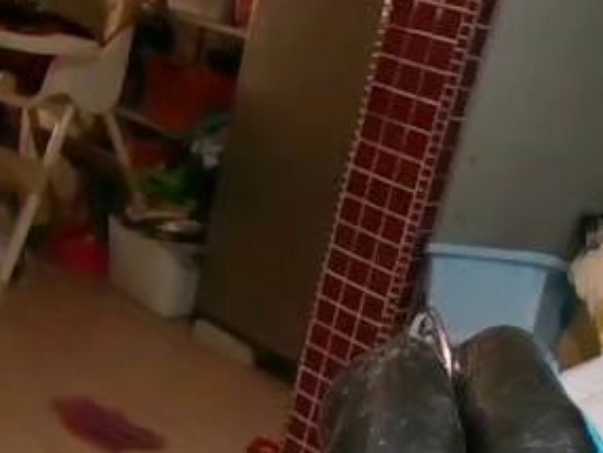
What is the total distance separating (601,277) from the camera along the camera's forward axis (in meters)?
1.298

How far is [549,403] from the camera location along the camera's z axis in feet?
0.239

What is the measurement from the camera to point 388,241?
1.461 meters

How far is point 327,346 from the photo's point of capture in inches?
61.19

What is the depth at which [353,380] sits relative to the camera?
0.274 feet

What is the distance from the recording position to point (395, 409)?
7.2 centimetres

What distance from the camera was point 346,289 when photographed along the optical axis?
1520 millimetres

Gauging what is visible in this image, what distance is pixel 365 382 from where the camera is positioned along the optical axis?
8.0cm

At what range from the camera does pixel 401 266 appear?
144.8 cm
